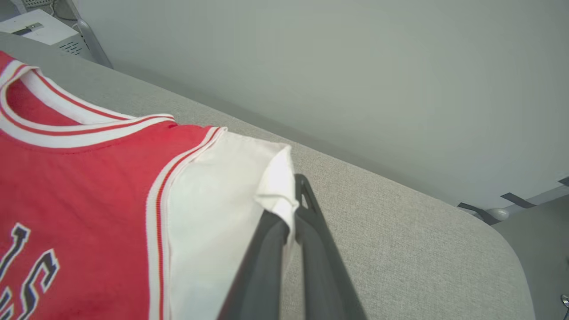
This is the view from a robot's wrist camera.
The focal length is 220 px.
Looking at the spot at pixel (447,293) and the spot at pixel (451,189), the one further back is the spot at pixel (451,189).
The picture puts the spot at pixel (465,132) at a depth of 37.3 centimetres.
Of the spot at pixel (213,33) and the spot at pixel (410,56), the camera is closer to the spot at pixel (410,56).
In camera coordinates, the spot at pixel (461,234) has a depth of 29.0 centimetres.
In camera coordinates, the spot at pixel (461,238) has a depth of 28.6 centimetres.
